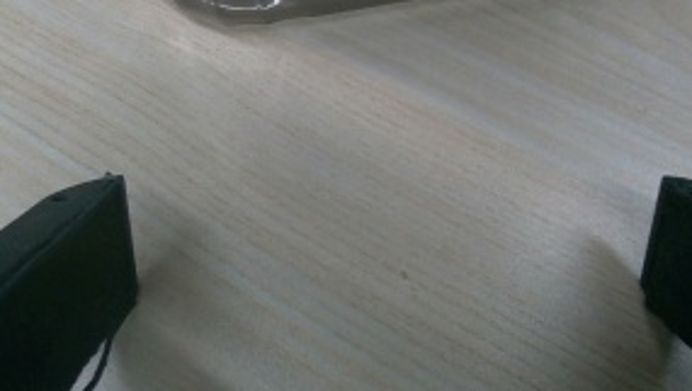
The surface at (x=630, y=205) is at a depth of 0.106 meters.
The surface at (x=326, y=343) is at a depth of 0.095 meters.
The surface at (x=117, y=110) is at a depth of 0.113 meters.
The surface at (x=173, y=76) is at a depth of 0.117 meters.
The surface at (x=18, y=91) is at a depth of 0.115 meters.
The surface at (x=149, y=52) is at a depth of 0.120 meters.
